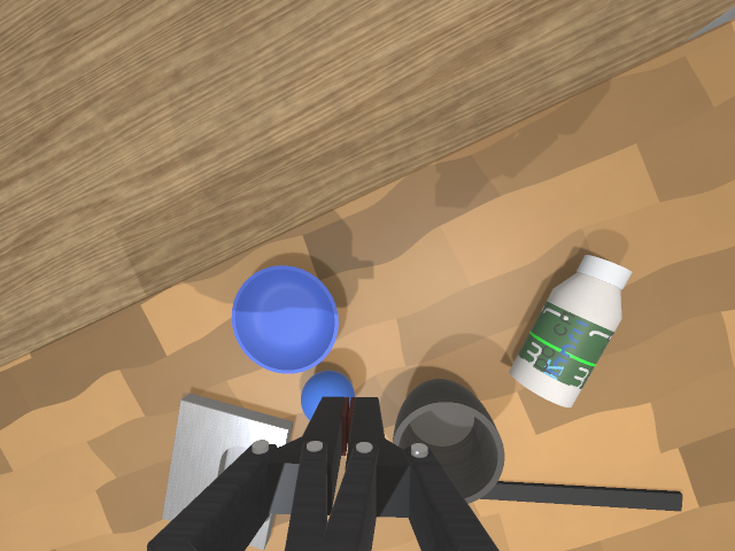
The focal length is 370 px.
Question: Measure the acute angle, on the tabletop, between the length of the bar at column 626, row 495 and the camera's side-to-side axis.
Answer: 1°

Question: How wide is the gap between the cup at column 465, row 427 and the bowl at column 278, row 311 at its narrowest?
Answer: 6.9 cm

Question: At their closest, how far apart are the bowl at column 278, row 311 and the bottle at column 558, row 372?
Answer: 13.2 cm

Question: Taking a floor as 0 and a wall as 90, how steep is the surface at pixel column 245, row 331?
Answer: 46°

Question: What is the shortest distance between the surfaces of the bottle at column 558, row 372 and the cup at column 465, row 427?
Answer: 2.9 cm

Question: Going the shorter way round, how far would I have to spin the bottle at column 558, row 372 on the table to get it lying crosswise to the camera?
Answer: 66°

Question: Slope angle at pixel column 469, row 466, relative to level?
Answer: 84°

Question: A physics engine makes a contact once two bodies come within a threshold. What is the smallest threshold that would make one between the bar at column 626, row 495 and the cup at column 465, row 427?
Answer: 2.7 cm

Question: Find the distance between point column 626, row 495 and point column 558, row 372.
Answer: 14.1 cm

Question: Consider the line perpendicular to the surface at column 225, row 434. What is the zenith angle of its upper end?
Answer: 0°

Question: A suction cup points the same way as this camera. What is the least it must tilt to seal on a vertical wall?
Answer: 81°

